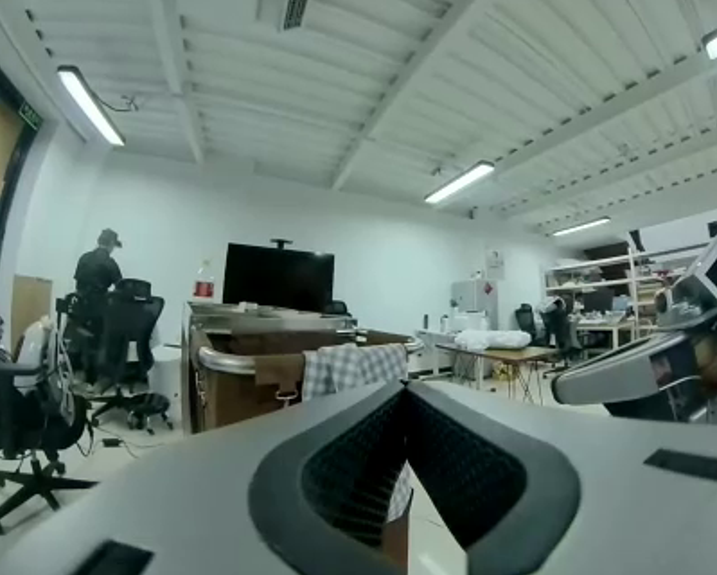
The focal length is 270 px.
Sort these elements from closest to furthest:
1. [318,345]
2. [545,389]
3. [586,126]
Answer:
[318,345], [586,126], [545,389]

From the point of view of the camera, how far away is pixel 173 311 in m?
3.108

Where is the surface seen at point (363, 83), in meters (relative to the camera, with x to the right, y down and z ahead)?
(-0.011, -1.735, 1.930)

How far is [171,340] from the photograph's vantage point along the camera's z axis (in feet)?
10.180

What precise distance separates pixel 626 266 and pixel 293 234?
6266mm

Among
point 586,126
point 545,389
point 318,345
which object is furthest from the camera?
point 545,389

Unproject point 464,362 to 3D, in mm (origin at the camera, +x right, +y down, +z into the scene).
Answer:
(1501, 1126, 3731)

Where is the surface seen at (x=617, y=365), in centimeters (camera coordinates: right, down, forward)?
(17.0, 6.1, 13.3)

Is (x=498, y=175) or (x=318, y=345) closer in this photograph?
(x=318, y=345)

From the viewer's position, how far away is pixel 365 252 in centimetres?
388.2

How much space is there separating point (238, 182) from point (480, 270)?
4.124 metres

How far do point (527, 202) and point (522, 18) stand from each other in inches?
140.64

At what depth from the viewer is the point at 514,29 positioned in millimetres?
1123

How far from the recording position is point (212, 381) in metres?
0.374

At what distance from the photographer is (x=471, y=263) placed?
443.0 cm

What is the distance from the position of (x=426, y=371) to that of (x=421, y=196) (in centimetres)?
281.1

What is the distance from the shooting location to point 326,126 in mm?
2564

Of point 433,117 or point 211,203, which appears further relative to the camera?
point 211,203

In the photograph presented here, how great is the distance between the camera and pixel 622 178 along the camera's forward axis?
8.068 ft

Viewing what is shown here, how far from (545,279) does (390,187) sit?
3.920 meters

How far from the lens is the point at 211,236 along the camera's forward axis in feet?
10.724

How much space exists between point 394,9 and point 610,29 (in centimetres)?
156.0

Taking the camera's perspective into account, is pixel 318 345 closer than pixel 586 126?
Yes
